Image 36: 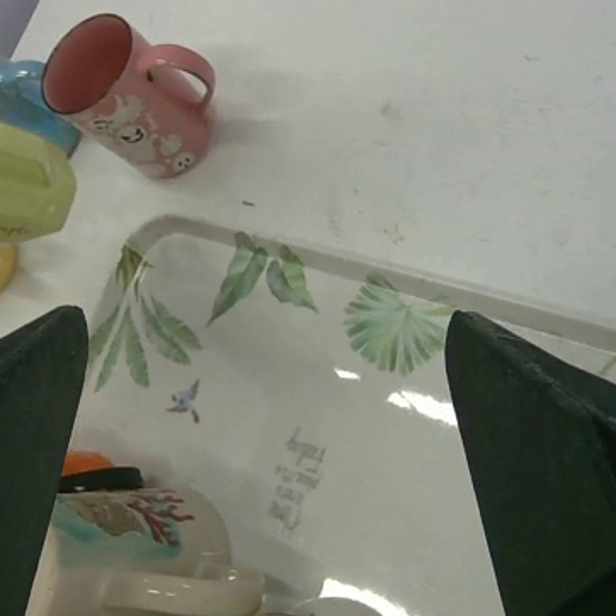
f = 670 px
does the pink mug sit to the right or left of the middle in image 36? left
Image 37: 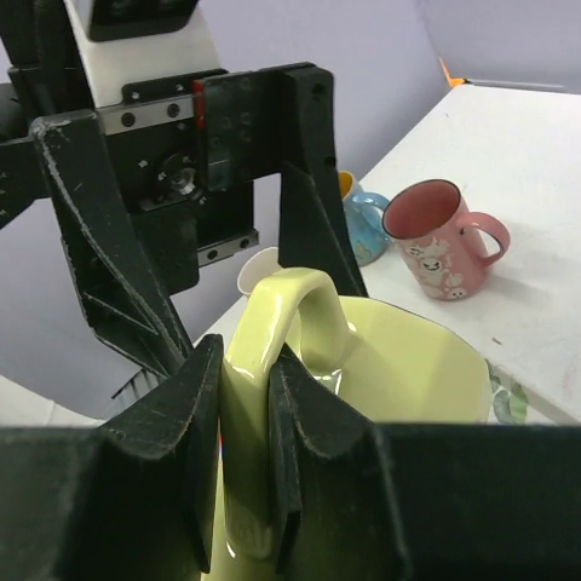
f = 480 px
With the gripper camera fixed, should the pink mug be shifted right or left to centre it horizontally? left
